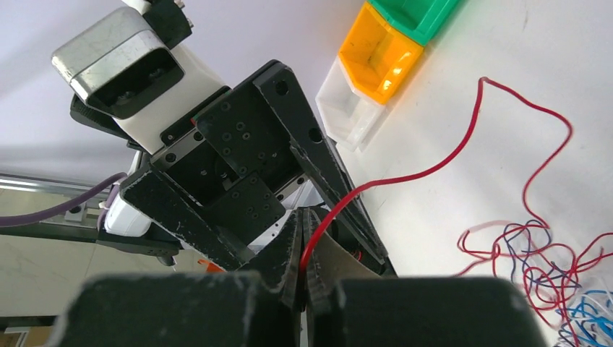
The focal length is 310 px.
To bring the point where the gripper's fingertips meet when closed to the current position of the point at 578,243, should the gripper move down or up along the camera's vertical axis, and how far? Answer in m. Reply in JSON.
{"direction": "down", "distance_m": 0.048}

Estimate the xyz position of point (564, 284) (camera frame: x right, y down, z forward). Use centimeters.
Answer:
(25.5, 10.7, 30.6)

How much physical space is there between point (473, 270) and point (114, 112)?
0.42m

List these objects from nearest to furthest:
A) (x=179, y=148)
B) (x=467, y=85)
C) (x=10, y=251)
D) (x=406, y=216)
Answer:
(x=179, y=148), (x=467, y=85), (x=406, y=216), (x=10, y=251)

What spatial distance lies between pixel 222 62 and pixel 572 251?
655mm

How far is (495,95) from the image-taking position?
40.9 cm

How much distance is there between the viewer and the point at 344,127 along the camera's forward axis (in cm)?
68.6

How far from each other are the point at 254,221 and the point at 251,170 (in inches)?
1.30

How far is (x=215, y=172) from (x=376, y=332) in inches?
6.65

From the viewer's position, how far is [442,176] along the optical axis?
46.7 centimetres

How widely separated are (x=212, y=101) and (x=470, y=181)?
37.4 centimetres

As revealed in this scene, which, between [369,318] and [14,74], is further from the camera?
[14,74]

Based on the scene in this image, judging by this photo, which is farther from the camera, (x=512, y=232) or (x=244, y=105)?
(x=512, y=232)

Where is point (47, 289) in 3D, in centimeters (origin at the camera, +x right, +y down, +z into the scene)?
(-180.9, 78.9, 215.3)

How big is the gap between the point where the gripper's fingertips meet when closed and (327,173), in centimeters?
3.8

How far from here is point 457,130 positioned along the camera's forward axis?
0.45 metres

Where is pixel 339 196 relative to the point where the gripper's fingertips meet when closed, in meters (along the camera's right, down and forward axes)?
(0.020, -0.006, 0.030)

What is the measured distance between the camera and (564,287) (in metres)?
0.30

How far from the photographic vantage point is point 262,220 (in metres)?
0.20

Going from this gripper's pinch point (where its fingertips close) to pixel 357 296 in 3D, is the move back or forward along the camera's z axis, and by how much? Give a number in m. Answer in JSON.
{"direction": "back", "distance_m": 0.118}

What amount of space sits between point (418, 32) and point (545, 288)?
1.316 ft

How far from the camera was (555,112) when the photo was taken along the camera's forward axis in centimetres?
34.0

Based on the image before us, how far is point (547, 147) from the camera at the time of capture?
1.119ft

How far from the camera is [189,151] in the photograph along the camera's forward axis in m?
0.17

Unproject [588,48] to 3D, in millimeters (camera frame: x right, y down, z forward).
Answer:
(293, -133, 322)

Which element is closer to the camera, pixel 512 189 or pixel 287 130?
pixel 287 130

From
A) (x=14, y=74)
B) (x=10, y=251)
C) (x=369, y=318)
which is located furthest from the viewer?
(x=10, y=251)
